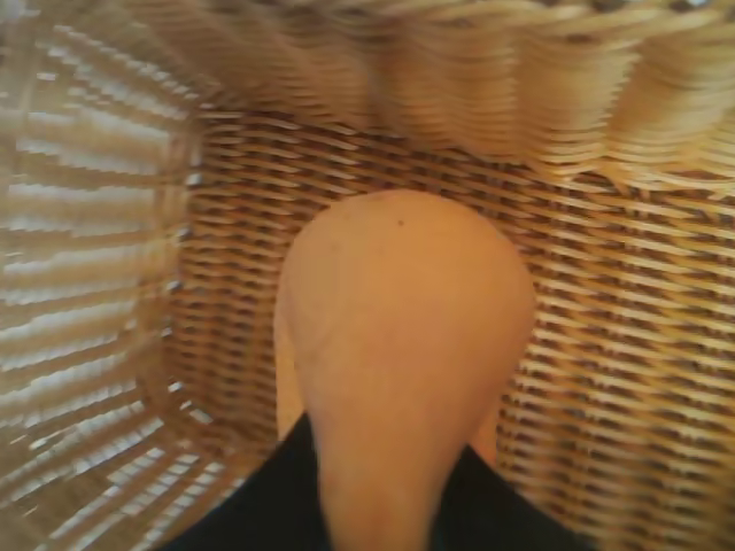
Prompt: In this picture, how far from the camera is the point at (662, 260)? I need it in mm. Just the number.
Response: 177

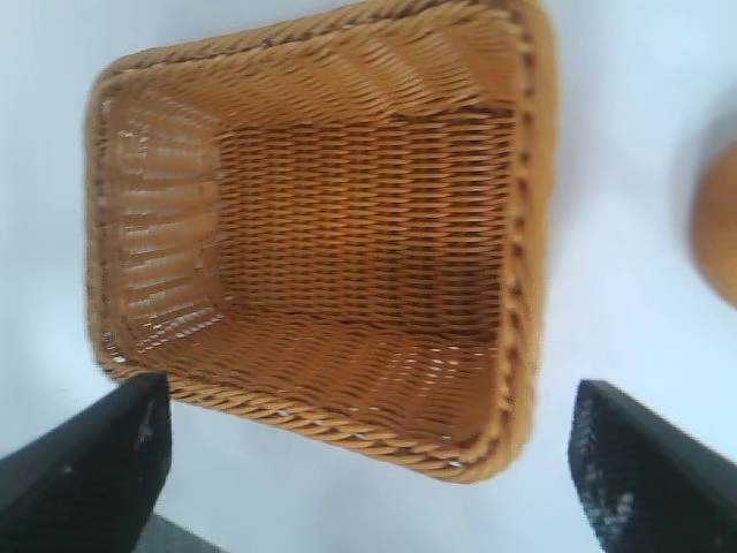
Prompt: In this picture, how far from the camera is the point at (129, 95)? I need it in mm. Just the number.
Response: 345

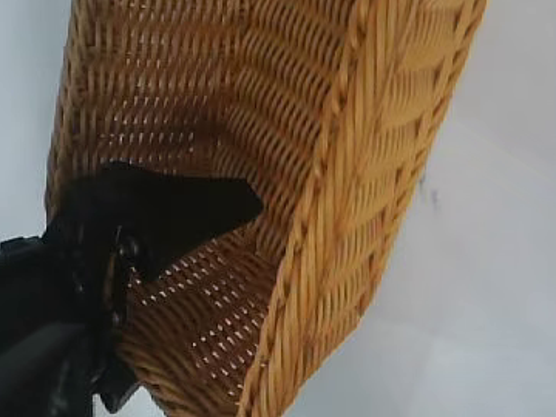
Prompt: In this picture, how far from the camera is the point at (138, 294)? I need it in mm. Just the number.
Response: 372

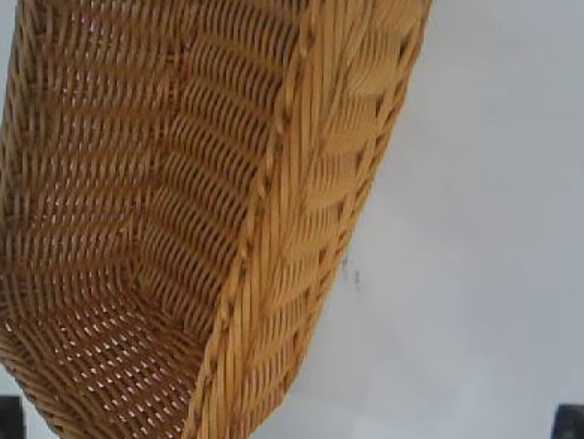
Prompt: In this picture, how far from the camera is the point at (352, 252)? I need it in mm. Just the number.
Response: 322

